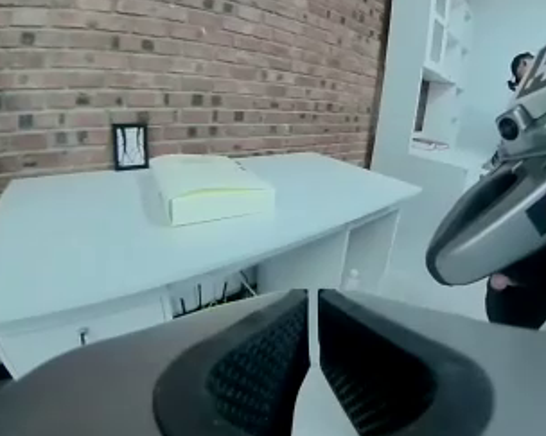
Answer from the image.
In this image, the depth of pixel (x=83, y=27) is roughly six hundred two millimetres.
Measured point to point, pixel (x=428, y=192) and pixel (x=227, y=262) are one thousand three hundred thirty-three millimetres apart.
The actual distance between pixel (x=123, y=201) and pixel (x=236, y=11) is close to seven hundred eighty-six millimetres.
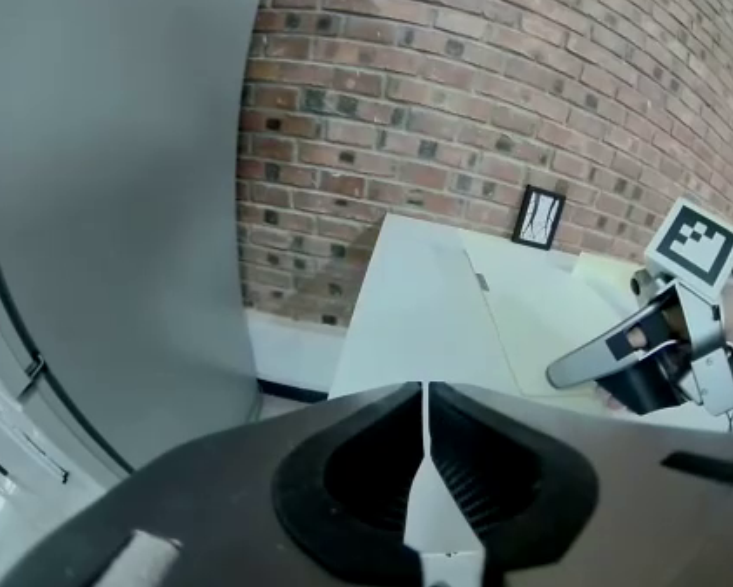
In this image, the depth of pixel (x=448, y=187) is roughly five hundred sixty-eight millimetres.
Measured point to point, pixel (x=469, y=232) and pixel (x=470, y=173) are one hundred forty-six millimetres apart.
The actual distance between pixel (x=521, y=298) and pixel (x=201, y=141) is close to six hundred seventeen millimetres.
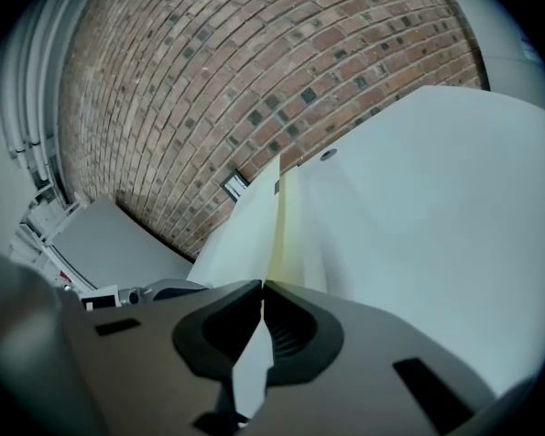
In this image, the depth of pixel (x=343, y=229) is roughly two hundred one millimetres.
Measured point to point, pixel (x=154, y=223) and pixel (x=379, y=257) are one thousand one hundred sixty-one millimetres apart.
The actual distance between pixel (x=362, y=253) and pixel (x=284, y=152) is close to four hundred thirty-two millimetres.
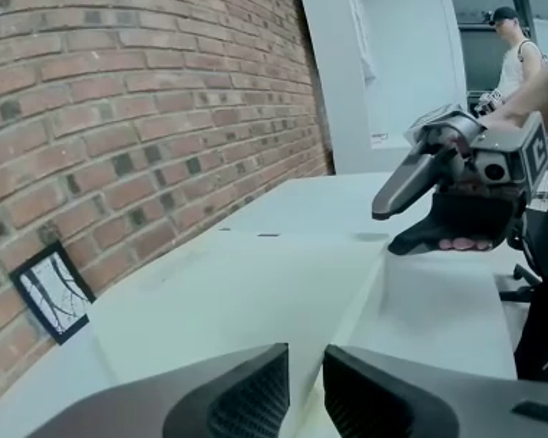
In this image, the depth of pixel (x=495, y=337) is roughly one hundred twenty-four millimetres.
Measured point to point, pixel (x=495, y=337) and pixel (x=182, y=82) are seven hundred eighty-six millimetres apart.
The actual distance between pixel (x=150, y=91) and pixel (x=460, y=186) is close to six hundred thirty-six millimetres.
